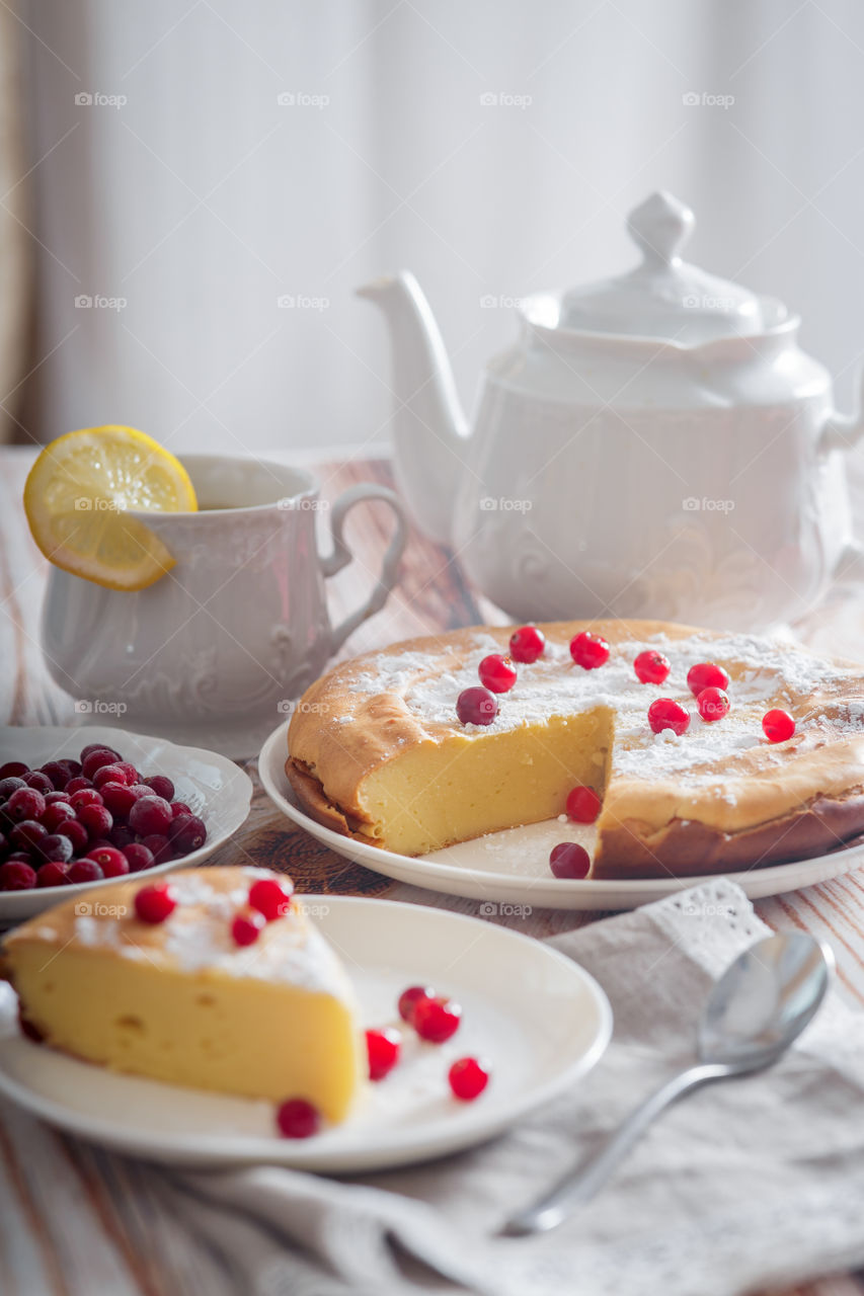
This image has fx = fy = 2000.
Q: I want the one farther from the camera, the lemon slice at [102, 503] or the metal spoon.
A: the lemon slice
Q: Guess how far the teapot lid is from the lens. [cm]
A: 73.5 cm
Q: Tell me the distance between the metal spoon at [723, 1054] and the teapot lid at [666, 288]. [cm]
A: 32.6 cm
